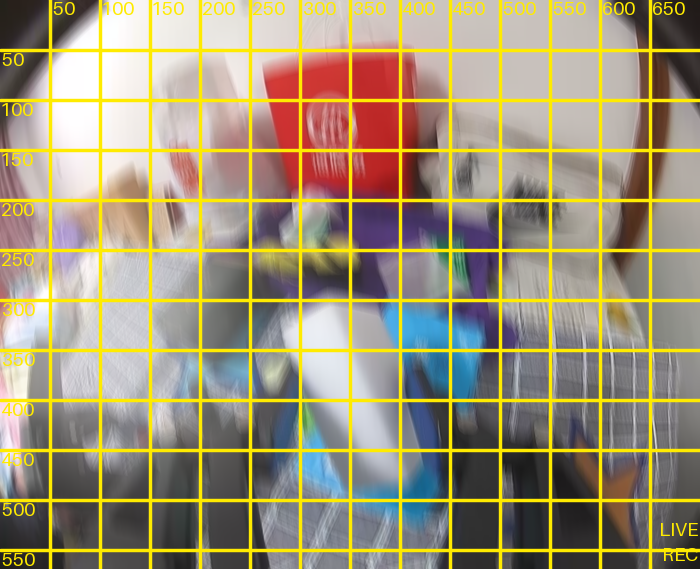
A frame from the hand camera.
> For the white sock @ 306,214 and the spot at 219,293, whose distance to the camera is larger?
The white sock @ 306,214
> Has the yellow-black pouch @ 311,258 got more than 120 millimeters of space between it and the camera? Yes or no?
Yes
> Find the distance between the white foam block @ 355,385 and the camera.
100 millimeters
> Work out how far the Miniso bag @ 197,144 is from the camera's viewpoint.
345 millimeters
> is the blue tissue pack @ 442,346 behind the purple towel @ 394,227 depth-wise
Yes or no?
No
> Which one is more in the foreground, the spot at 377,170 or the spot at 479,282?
The spot at 479,282
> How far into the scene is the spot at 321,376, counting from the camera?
106 millimeters
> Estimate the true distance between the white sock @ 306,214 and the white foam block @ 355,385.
324 millimeters
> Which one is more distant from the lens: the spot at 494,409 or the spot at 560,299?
The spot at 560,299
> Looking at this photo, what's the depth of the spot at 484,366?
229 millimeters
